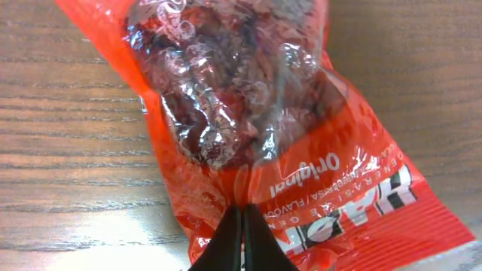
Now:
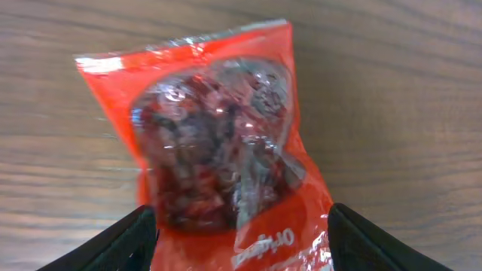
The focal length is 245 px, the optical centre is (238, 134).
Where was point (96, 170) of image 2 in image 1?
[88, 101]
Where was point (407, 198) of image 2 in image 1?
[436, 122]
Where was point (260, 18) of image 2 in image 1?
out of view
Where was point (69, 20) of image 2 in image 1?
out of view
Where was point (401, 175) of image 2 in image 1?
[431, 98]
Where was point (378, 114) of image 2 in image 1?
[408, 29]
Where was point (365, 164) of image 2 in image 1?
[393, 86]
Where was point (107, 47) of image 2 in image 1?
out of view
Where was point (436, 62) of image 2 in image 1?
out of view
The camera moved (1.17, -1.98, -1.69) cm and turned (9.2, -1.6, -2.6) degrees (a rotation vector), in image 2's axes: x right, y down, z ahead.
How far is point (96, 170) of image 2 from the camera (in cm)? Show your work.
Match in image 1: (88, 101)
Lens distortion: small
Corrected for the turn = (88, 101) rotated by (-9.2, 1.6, 2.6) degrees = (99, 134)
Parallax in y = 134 − 170 = -36 px
Pixels from centre = 134 − 134 = 0 px
Depth = (focal length × move down − pixels from centre × move ahead) ÷ parallax = (245 × (-1.98) − 0 × (-1.69)) ÷ (-36) = (-485.1 − 0) ÷ (-36) = -485.1 ÷ (-36) = 13.5 cm
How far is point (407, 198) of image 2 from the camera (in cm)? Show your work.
Match in image 1: (436, 122)
Lens distortion: small
Corrected for the turn = (436, 122) rotated by (-9.2, 1.6, 2.6) degrees = (449, 171)
Parallax in x = 449 − 407 = 42 px
Pixels from centre = 449 − 238 = 211 px
Depth = (focal length × move right − pixels from centre × move ahead) ÷ parallax = (245 × 1.17 − 211 × (-1.69)) ÷ 42 = (286.65 − (-356.59)) ÷ 42 = 643.24 ÷ 42 = 15.3 cm
